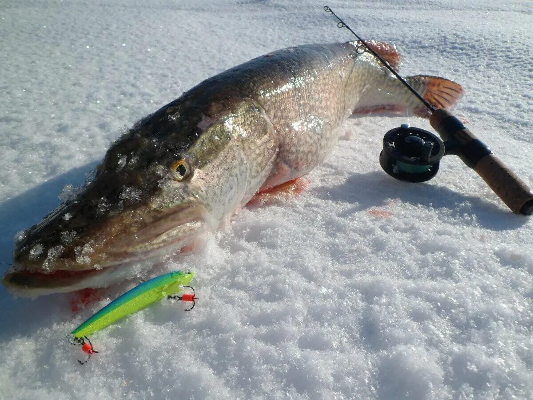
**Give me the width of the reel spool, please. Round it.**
approx. 6 centimetres

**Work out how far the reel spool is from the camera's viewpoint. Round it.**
approx. 44 centimetres

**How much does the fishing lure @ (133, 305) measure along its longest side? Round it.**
approx. 10 centimetres

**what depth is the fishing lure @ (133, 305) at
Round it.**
approx. 31 centimetres

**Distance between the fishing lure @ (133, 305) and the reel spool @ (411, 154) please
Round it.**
approx. 29 centimetres

